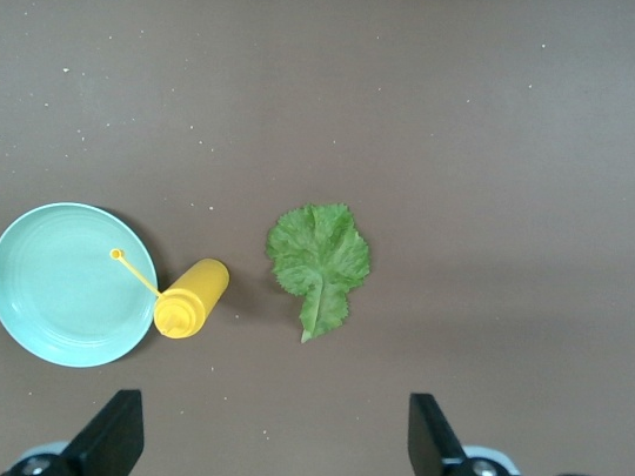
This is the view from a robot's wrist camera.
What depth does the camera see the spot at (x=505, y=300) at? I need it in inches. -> 22.1 in
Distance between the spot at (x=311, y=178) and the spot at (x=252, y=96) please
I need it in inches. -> 4.5 in
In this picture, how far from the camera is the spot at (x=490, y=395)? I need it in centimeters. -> 57.9 cm
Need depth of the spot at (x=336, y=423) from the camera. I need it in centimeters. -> 58.3 cm
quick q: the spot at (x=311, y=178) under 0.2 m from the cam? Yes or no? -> No
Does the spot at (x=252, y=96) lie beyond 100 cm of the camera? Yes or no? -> No
